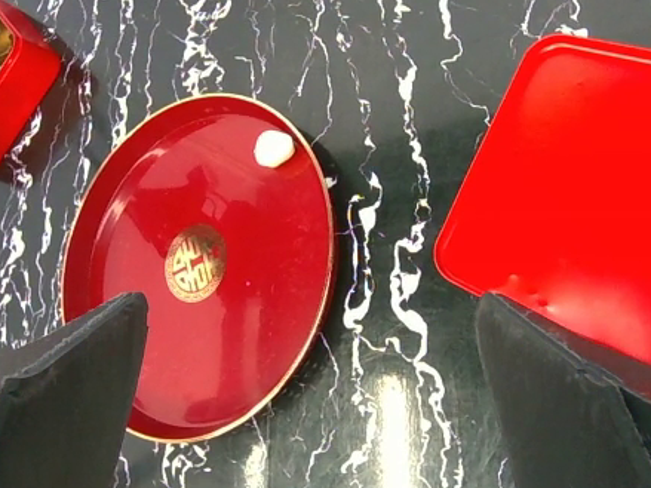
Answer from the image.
The forward offset of the round red plate near column 223, row 236 from the gripper's fingertips along the gripper's pointing direction is 244mm.
With respect to the gripper tips, the lateral displacement of the round red plate near column 223, row 236 is 78mm to the left.
The forward distance from the fingertips along the gripper's pointing direction to the red lid near column 617, row 206 is 162mm.
From the hand's current position, the red lid near column 617, row 206 is to the right.
